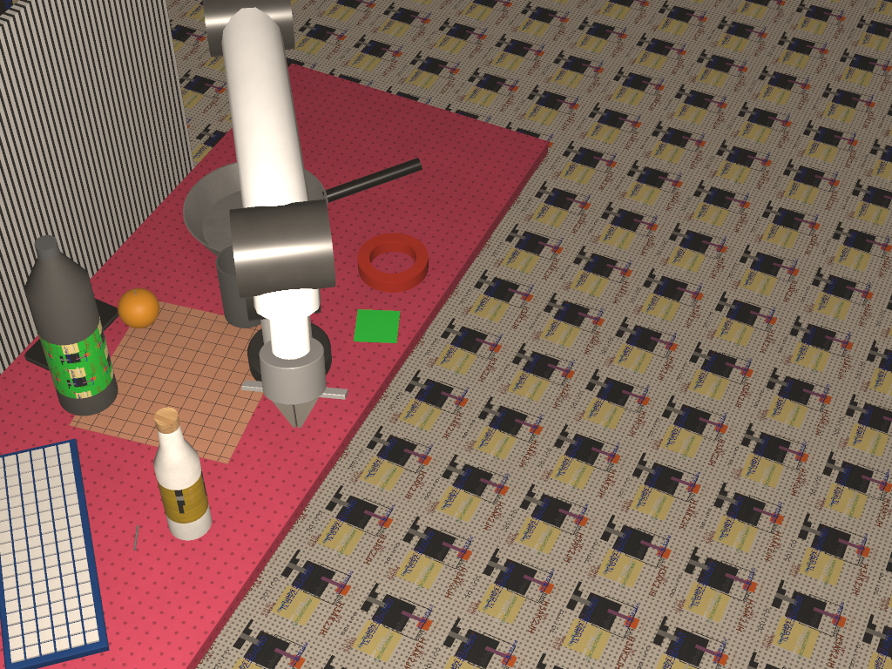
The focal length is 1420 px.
farther from camera: the surface at 418,98 or the keyboard at pixel 47,560? Answer: the surface at 418,98
Depth to the surface at 90,563, please. Report lengths in feet. Answer: 6.3 feet
Find the depth of the tile at pixel 376,326. Report lengths in feet. Answer: 7.3 feet
Report the depth value at the bottle at pixel 70,331. Report lengths in feet. Answer: 6.5 feet
Answer this for the image: the surface at 16,336 closer to the camera than the surface at 619,456? Answer: yes
